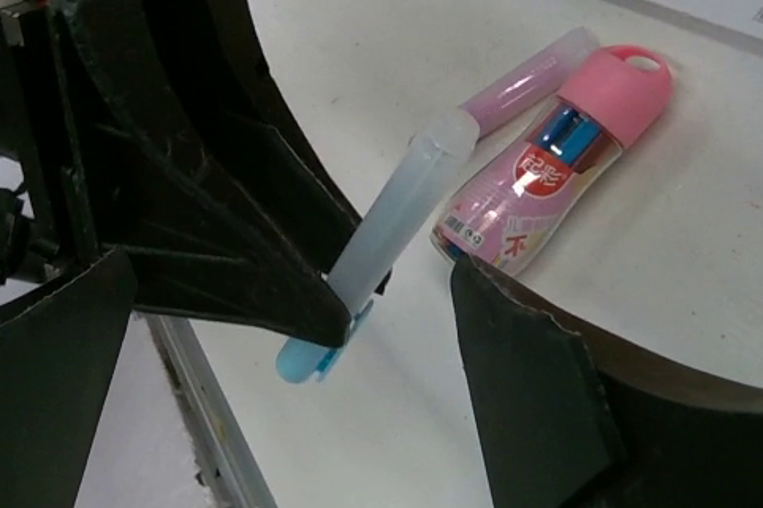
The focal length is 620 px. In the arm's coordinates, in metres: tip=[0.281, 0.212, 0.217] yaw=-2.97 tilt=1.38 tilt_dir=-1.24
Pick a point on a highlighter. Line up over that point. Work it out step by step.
Highlighter: pixel (401, 223)
Where the gripper would land: (574, 372)
Offset right in the picture ≈ 0.009 m (as if seen from straight overhead; perspective puts the point's pixel left of the landing spot)
Offset up in the picture ≈ 0.020 m
Picture right, in the arm's axes = (cos(yaw), sin(yaw)) = (cos(-2.97), sin(-2.97)) = (-0.985, -0.171)
Picture up, in the arm's axes = (-sin(yaw), cos(yaw)) = (0.171, -0.985)
Move = offset right · picture right + offset up · picture up = 0.009 · (-0.985, -0.171) + 0.020 · (0.171, -0.985) = (-0.005, -0.021) m
Target = tip + move = (0.281, 0.212) + (-0.005, -0.021) = (0.276, 0.191) m
Distance to move = √((-0.005)² + (-0.021)²) = 0.022 m
Already lined up (within 0.02 m)? 0.022 ≥ 0.02, so no
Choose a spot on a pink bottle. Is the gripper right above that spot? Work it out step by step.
Pink bottle: pixel (556, 165)
Where the gripper would land: (574, 372)
Offset right in the picture ≈ 0.019 m (as if seen from straight overhead; perspective puts the point's pixel left of the landing spot)
Offset up in the picture ≈ 0.087 m
Picture right, in the arm's axes = (cos(yaw), sin(yaw)) = (cos(-2.97), sin(-2.97)) = (-0.985, -0.171)
Picture up, in the arm's axes = (-sin(yaw), cos(yaw)) = (0.171, -0.985)
Move = offset right · picture right + offset up · picture up = 0.019 · (-0.985, -0.171) + 0.087 · (0.171, -0.985) = (-0.004, -0.089) m
Target = tip + move = (0.281, 0.212) + (-0.004, -0.089) = (0.277, 0.123) m
Distance to move = √((-0.004)² + (-0.089)²) = 0.089 m
Lined up (within 0.02 m)? 0.089 ≥ 0.02, so no
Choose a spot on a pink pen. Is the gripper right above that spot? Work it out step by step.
Pink pen: pixel (516, 86)
Where the gripper would land: (574, 372)
Offset right in the picture ≈ 0.000 m
Offset up in the picture ≈ 0.151 m
Picture right, in the arm's axes = (cos(yaw), sin(yaw)) = (cos(-2.97), sin(-2.97)) = (-0.985, -0.171)
Picture up, in the arm's axes = (-sin(yaw), cos(yaw)) = (0.171, -0.985)
Move = offset right · picture right + offset up · picture up = 0.000 · (-0.985, -0.171) + 0.151 · (0.171, -0.985) = (0.026, -0.149) m
Target = tip + move = (0.281, 0.212) + (0.026, -0.149) = (0.307, 0.063) m
Distance to move = √(0.026² + (-0.149)²) = 0.151 m
Lined up (within 0.02 m)? 0.151 ≥ 0.02, so no
